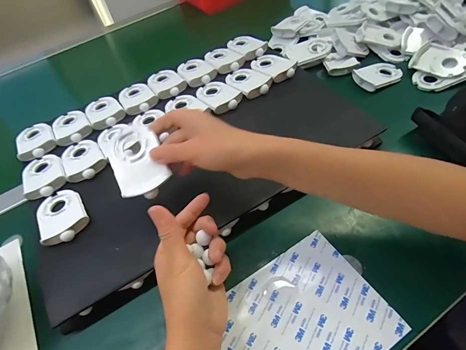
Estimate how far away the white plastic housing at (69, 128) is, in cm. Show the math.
Opposite edges: (54, 135), (88, 120)
Actual span ≈ 6.3 cm
Span in the image = √((88 - 54)² + (135 - 120)²) = 37 px
Focal length ≈ 300 px
Depth = focal length × actual span / span in the image = 300 × 6.3 / 37 = 51.1 cm
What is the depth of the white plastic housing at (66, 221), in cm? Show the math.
Opposite edges: (62, 189), (62, 242)
Actual span ≈ 6.8 cm
Span in the image = 242 - 189 = 53 px
Depth = focal length × actual span / span in the image = 300 × 6.8 / 53 = 38.5 cm
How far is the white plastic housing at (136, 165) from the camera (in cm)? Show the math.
Opposite edges: (123, 128), (149, 192)
Actual span ≈ 8.0 cm
Span in the image = √((149 - 123)² + (192 - 128)²) = 69 px
Depth = focal length × actual span / span in the image = 300 × 8.0 / 69 = 34.8 cm
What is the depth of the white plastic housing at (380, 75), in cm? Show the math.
Opposite edges: (355, 83), (402, 71)
Actual span ≈ 8.5 cm
Span in the image = √((402 - 355)² + (83 - 71)²) = 49 px
Depth = focal length × actual span / span in the image = 300 × 8.5 / 49 = 52.0 cm
